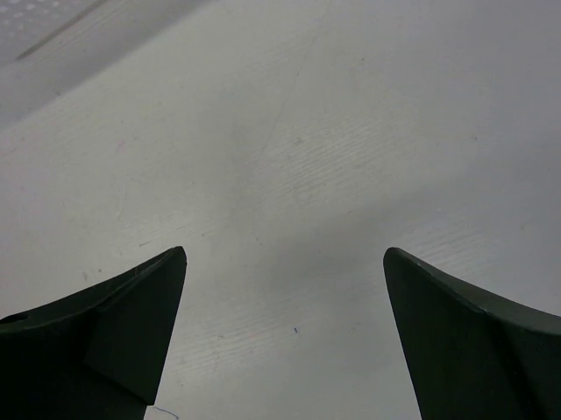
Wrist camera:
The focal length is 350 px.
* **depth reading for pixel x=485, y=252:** 24.5 centimeters
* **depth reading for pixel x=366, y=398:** 26.4 centimeters
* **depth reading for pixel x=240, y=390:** 27.8 centimeters
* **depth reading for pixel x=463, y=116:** 24.2 centimeters
